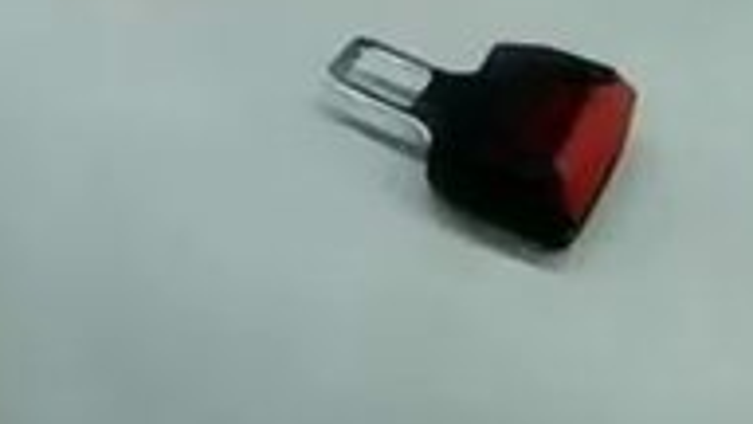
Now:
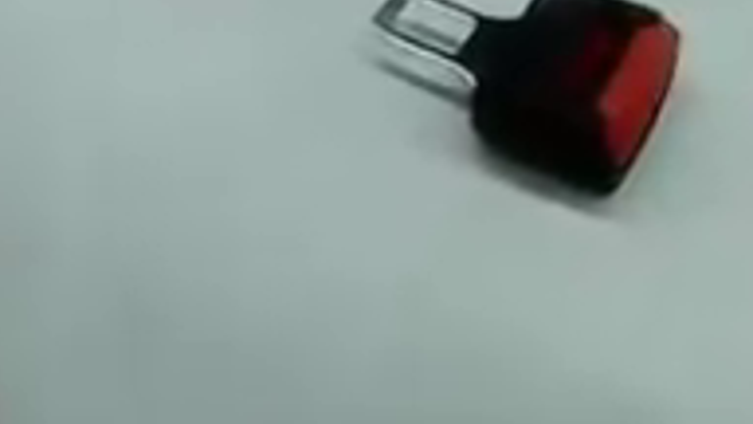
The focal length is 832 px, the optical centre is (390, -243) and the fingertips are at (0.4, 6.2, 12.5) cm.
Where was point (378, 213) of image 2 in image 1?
[333, 264]
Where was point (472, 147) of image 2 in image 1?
[427, 200]
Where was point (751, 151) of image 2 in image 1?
[705, 207]
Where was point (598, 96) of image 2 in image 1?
[553, 153]
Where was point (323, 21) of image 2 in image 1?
[278, 71]
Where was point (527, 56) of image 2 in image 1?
[482, 112]
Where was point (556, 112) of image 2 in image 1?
[511, 168]
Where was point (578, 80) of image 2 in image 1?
[534, 137]
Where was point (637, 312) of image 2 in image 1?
[591, 364]
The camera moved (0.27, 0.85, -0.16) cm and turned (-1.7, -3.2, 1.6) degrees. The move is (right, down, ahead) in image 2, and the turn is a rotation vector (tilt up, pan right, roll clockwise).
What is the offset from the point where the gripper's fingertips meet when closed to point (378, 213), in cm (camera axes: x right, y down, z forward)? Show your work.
Same point in image 1: (333, 264)
Lens distortion: too large to triangulate
Depth by eye ~ 20.4 cm
Right of the camera ~ -0.3 cm
Down from the camera ~ 12.5 cm
From the fingertips = (right, down, depth) - fingertips = (-0.3, 12.5, 20.4) - (0.4, 6.2, 12.5) = (-0.7, 6.3, 7.9) cm
Between the fingers? no
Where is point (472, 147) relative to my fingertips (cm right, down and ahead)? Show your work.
Same point in image 1: (427, 200)
Lens distortion: too large to triangulate
Depth by eye ~ 22.0 cm
Right of the camera ~ 2.3 cm
Down from the camera ~ 11.2 cm
From the fingertips = (right, down, depth) - fingertips = (2.3, 11.2, 22.0) - (0.4, 6.2, 12.5) = (1.9, 5.0, 9.5) cm
Between the fingers? no
